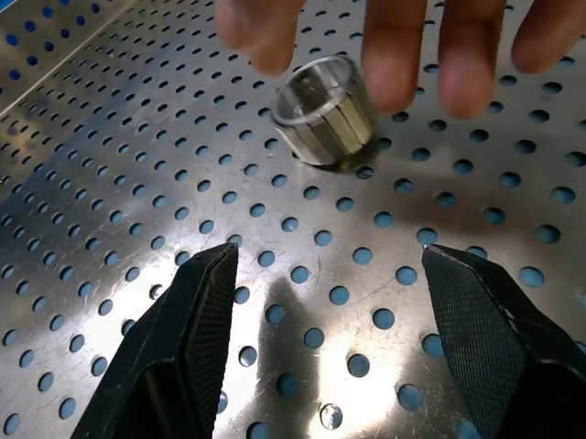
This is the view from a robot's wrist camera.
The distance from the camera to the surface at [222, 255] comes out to 0.097 meters.
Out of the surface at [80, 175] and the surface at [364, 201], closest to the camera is the surface at [364, 201].
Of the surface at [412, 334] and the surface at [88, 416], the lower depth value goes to the surface at [88, 416].
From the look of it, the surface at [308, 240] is 0.132 meters from the camera.
